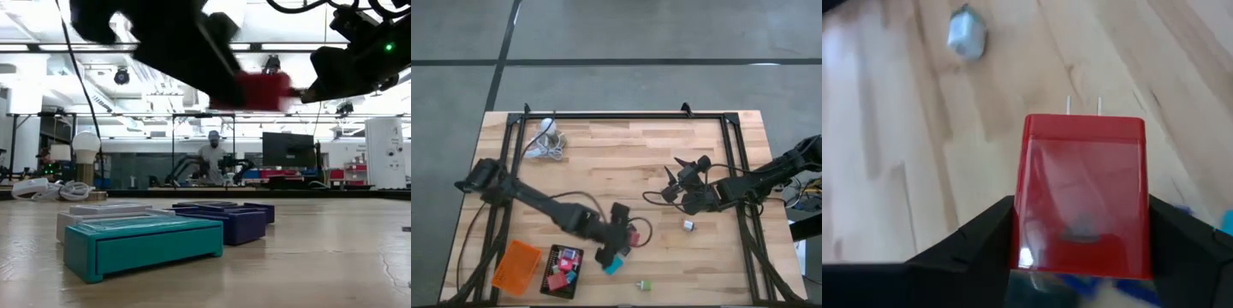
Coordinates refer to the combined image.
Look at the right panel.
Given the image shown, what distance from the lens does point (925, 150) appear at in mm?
271

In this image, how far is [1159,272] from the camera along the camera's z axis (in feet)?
0.271

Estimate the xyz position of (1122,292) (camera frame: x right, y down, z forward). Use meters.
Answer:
(0.062, 0.091, 0.174)

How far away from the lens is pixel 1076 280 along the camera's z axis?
174 mm

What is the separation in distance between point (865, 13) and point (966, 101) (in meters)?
0.226

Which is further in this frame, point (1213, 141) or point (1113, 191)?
point (1213, 141)

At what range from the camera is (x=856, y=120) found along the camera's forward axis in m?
0.319

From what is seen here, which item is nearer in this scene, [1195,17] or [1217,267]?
[1217,267]

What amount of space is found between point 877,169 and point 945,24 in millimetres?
172

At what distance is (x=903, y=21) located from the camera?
1.132 feet

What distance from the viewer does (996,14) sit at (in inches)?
11.58

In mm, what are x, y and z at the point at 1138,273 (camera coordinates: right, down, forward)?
(33, 35, 78)

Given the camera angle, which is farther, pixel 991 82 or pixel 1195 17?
pixel 991 82

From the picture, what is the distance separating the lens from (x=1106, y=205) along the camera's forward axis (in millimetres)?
86

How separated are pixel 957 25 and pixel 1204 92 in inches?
8.68

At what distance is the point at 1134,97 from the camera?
21.2 cm

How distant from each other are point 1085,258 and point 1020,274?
119mm

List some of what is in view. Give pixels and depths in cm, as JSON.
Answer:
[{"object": "prongs", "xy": [1067, 107], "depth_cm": 22.3}, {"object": "red plug block", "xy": [1082, 185], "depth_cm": 8.9}]
